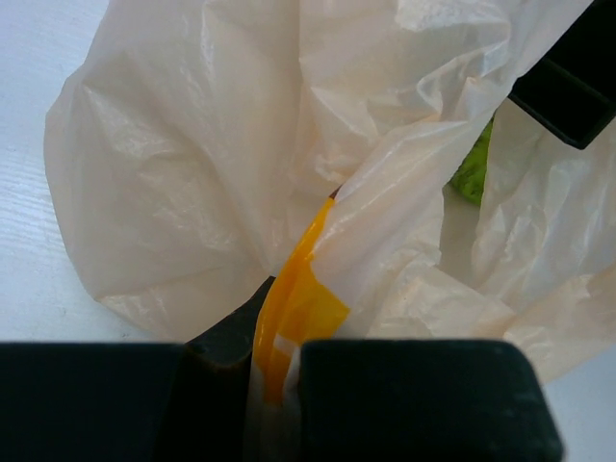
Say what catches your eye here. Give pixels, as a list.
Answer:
- green fruit [472,173]

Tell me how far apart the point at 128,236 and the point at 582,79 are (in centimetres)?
21.6

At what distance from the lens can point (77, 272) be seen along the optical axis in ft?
0.567

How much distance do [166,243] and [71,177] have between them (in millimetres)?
53

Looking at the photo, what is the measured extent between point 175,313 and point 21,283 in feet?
0.226

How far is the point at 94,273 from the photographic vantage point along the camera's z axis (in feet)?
0.579

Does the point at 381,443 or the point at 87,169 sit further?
the point at 87,169

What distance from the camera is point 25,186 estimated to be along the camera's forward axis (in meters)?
0.174

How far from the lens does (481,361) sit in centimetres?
3.3

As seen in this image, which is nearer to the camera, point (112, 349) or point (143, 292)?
point (112, 349)

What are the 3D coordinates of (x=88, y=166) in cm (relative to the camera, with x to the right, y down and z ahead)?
(-10.1, -3.3, 17.5)

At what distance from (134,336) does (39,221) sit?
7.0 cm

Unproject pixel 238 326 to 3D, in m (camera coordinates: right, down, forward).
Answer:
(-0.015, 0.021, 0.089)

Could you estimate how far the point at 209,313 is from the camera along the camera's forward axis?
0.189 m

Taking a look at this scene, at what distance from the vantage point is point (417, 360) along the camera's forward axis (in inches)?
1.30

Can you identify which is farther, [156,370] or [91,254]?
[91,254]

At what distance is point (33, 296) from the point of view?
0.556 ft

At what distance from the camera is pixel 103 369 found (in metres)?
0.033
